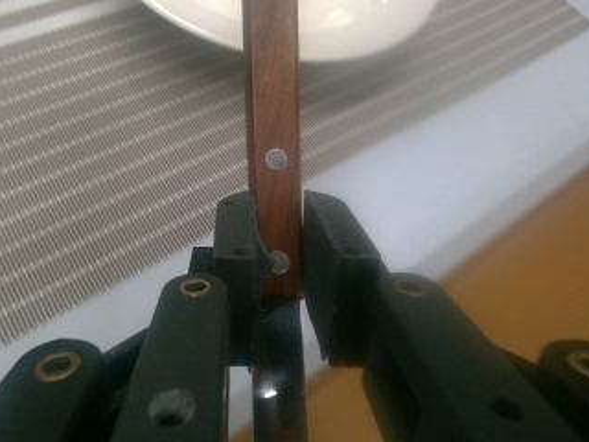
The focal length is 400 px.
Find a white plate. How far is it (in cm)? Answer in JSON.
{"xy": [350, 28], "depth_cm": 23.5}
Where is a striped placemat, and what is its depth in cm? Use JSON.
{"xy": [67, 102], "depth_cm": 21.1}
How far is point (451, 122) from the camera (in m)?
0.250
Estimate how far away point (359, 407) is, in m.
0.171
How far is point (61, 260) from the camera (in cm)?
17.8
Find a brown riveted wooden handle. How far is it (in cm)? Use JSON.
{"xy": [271, 50], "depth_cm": 10.1}
